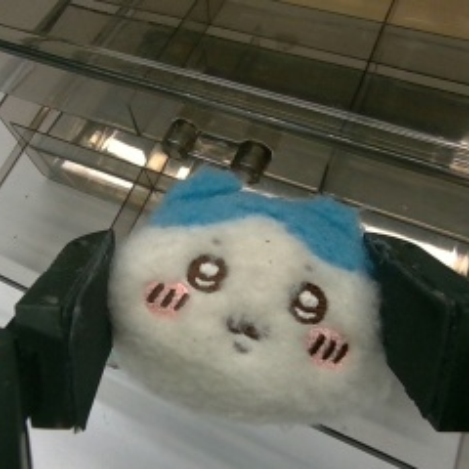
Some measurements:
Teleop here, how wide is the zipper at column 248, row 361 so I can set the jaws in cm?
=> no zipper in view
Would the small white plush toy at column 247, row 317 go between two walls 10 cm apart? True or false?
=> true
